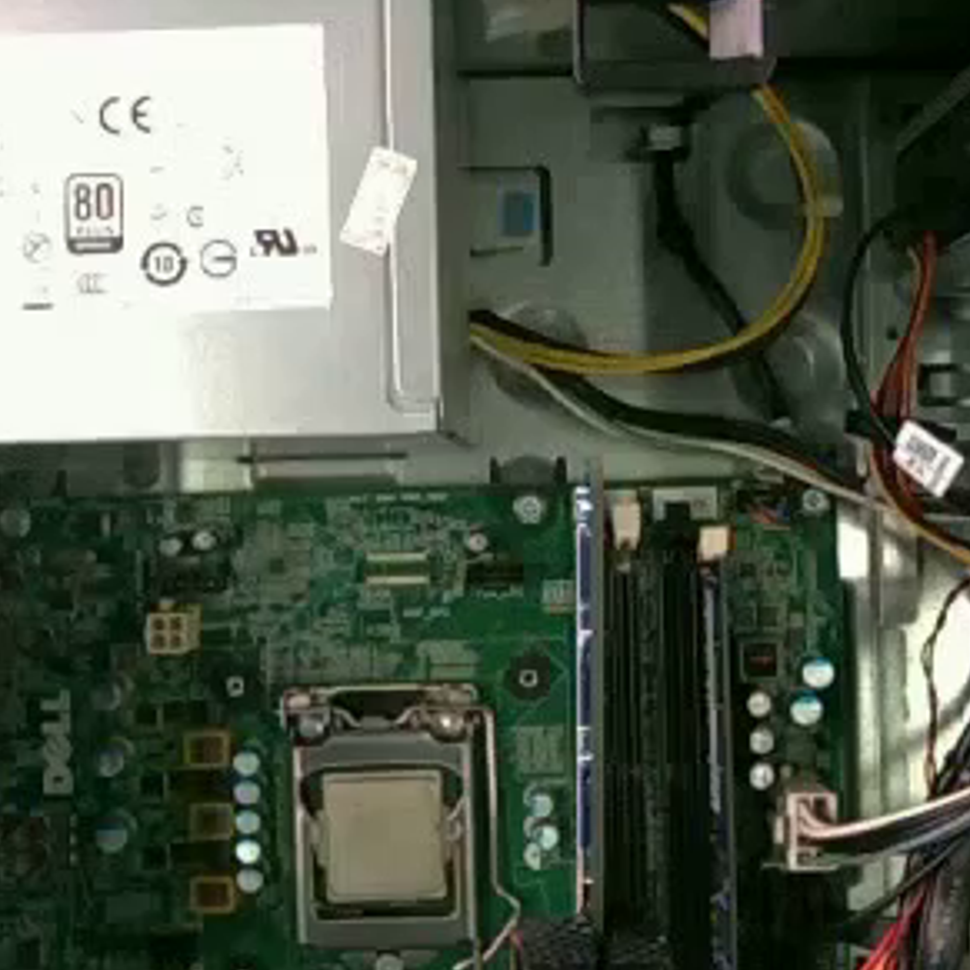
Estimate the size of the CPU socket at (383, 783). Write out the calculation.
Actual span ≈ 6.6 cm
Endpoints: (383, 688), (383, 948)
Span in the image = 948 - 688 = 260 px
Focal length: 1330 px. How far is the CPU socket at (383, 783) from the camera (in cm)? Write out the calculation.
Depth = focal length × actual span / span in the image = 1330 × 6.6 / 260 = 33.8 cm
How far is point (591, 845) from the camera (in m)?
0.33
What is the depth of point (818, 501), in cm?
33.6
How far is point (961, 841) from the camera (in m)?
0.28
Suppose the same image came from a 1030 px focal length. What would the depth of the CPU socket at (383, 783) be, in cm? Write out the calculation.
Depth = focal length × actual span / span in the image = 1030 × 6.6 / 260 = 26.1 cm
